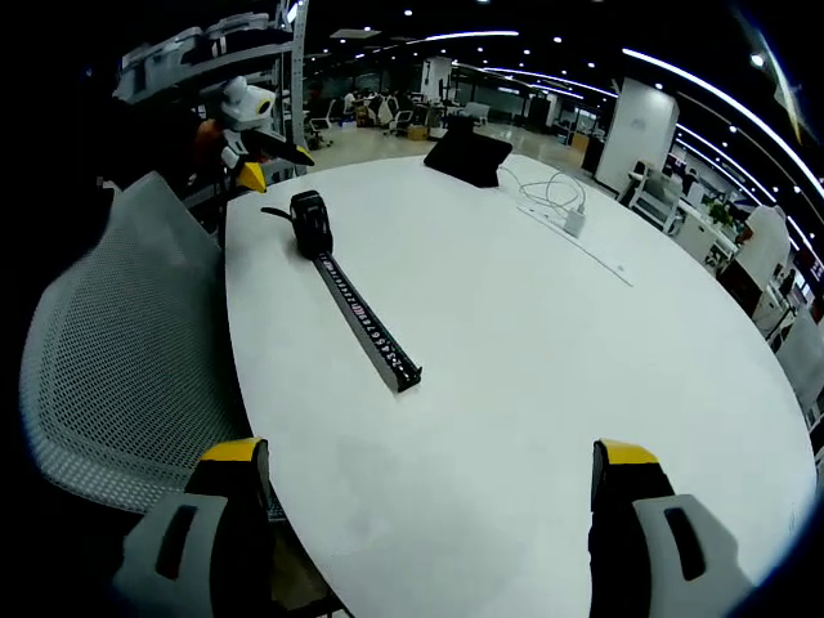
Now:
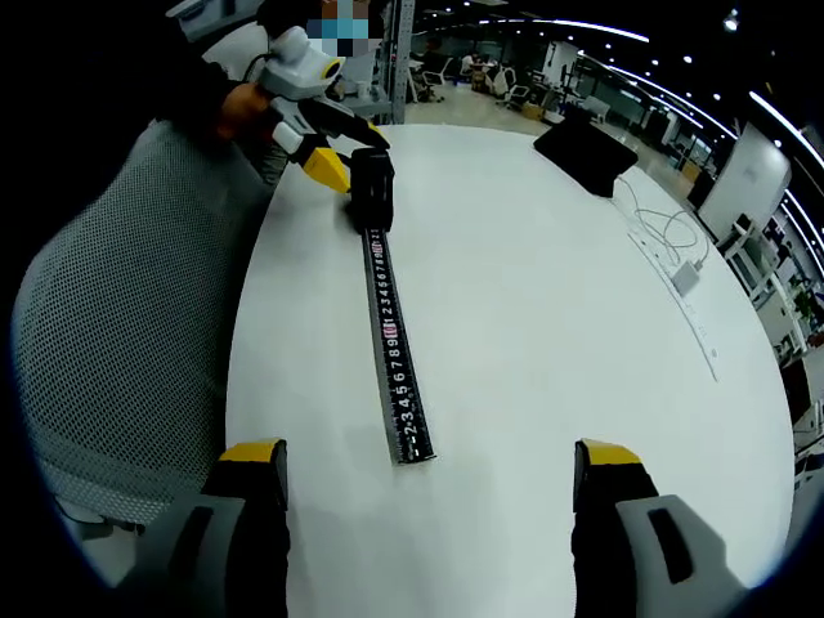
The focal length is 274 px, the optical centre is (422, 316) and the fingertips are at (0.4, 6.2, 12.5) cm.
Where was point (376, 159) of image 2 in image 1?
[310, 198]
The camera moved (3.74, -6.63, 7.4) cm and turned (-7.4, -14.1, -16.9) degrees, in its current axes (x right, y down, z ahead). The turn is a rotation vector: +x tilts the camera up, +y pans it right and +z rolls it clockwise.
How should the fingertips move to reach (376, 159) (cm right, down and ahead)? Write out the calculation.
Match in image 1: (310, 198)
Lens distortion: too large to triangulate
Depth ≈ 24.6 cm
Right of the camera ≈ -4.7 cm
Down from the camera ≈ -16.2 cm
From the fingertips = (right, down, depth) - fingertips = (-4.7, -16.2, 24.6) - (0.4, 6.2, 12.5) = (-5.1, -22.4, 12.1) cm
Between the fingers? no
